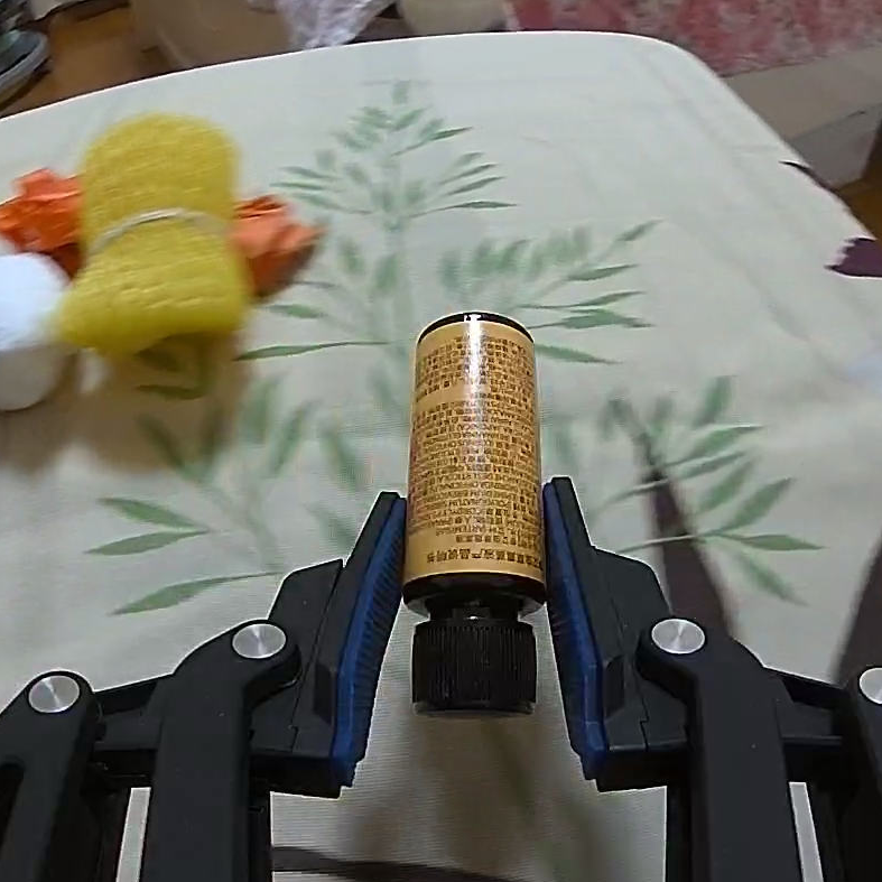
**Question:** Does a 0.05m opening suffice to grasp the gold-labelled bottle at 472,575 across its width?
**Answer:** Yes

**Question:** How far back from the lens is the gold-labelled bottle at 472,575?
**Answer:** 0.098m

